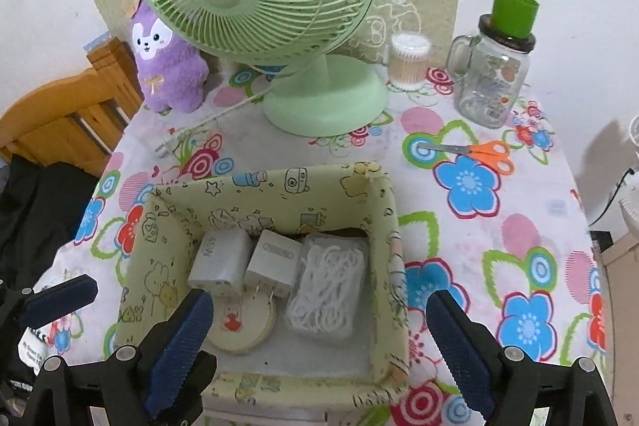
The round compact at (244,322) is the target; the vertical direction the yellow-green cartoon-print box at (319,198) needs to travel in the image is down.
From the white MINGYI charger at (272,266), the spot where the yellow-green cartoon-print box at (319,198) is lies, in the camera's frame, 38 mm to the right, 54 mm up and 11 mm back.
